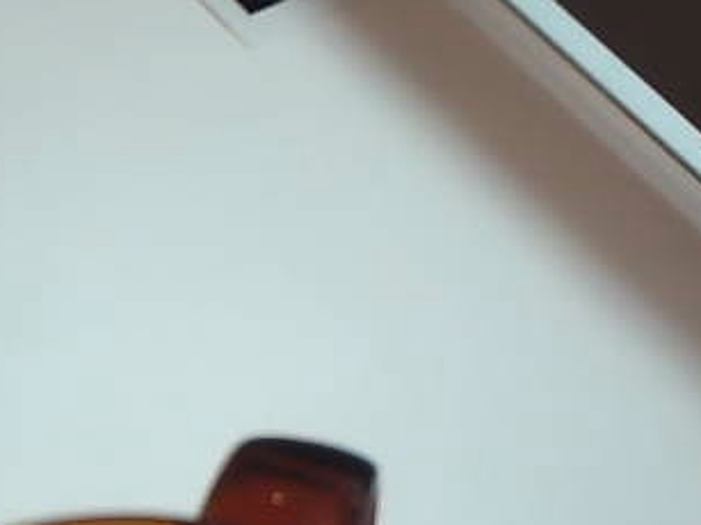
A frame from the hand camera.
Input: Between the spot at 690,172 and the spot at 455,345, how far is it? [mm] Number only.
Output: 192
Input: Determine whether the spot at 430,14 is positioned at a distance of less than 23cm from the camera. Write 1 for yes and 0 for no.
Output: 0
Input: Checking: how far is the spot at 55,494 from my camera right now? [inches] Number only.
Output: 10.3
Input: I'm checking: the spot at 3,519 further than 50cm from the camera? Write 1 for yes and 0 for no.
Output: 0
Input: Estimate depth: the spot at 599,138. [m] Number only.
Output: 0.480
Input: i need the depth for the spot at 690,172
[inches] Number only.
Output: 19.5
